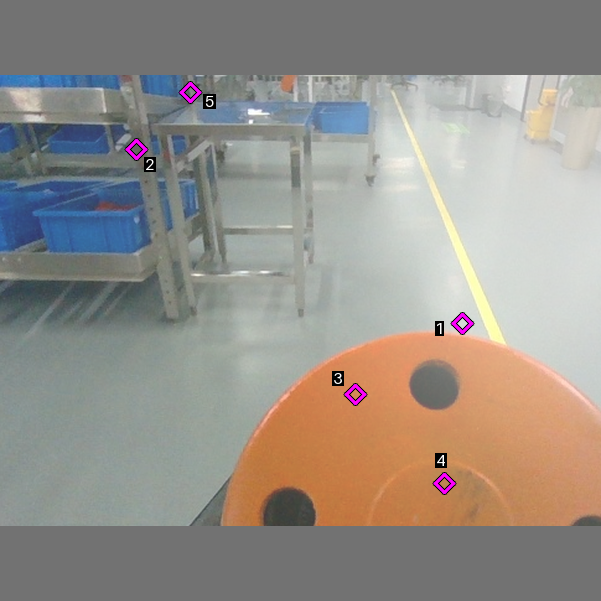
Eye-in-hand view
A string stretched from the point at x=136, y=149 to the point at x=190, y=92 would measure 665mm.
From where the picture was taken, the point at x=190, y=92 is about 2329mm away.
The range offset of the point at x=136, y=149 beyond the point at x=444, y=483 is 1737mm.
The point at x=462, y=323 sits 2100mm from the camera.
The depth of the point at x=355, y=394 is 78mm.
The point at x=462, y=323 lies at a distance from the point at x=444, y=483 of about 2139mm.
